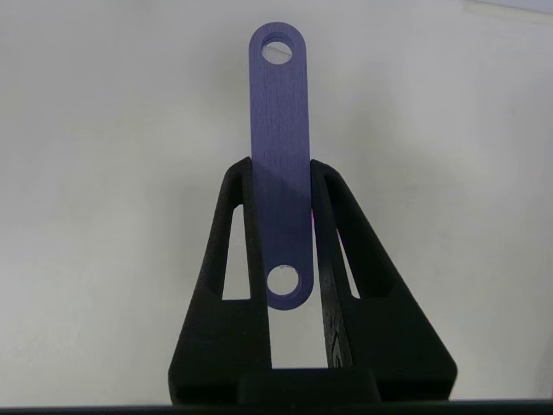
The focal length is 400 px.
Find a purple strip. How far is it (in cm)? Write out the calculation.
Position in the image: (278, 81)
Opposite edges: (252, 167), (308, 164)
Size in the image = √((308 − 252)² + (167 − 164)²) = 56 px
Physical size ≈ 1.7 cm
Depth = focal length × physical size / size in the image = 400 × 1.7 / 56 = 12.1 cm
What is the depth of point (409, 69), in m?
0.21
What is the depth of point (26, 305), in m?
0.19
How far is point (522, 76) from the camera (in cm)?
20.8
